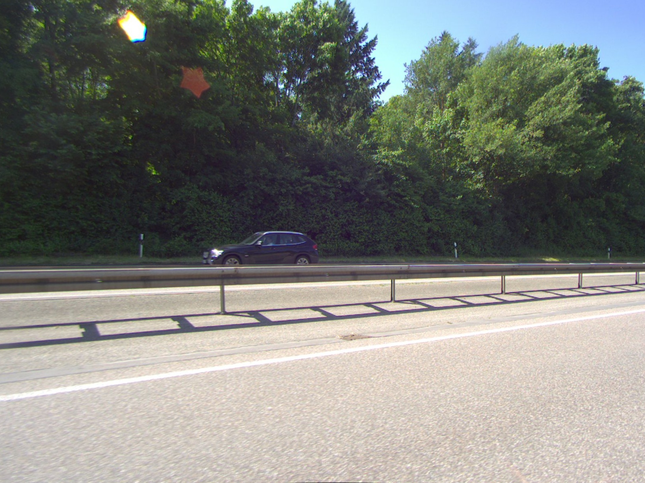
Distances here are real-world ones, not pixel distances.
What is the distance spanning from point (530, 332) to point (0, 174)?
21326 mm

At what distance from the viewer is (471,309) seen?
28.8 feet

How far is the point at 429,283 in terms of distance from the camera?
37.7ft

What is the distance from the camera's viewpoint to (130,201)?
2159 cm

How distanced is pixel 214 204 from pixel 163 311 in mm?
16454

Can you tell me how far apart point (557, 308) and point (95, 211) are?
20.5 m

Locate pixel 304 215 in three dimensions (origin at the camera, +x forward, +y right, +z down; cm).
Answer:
(2515, -110, -158)

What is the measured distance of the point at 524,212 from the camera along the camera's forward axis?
3765 centimetres

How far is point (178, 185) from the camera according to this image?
22790mm

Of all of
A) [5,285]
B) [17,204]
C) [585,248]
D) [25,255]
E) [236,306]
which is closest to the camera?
[5,285]

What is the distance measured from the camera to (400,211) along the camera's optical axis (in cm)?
2825

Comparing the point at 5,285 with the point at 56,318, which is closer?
the point at 5,285

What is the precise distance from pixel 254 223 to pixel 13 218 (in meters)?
11.4

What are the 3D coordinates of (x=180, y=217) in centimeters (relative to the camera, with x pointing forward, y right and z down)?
(2215, -778, -128)

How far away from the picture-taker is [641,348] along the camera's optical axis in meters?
5.69

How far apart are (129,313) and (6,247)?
50.1ft

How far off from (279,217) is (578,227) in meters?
34.2

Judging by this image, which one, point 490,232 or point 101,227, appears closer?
point 101,227

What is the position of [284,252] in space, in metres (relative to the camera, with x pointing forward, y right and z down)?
(15.38, -1.44, 0.42)

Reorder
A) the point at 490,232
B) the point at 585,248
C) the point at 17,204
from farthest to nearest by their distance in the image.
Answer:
the point at 585,248 → the point at 490,232 → the point at 17,204

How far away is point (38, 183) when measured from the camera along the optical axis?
19358mm

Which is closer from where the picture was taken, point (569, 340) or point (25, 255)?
point (569, 340)

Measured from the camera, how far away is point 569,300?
1051cm
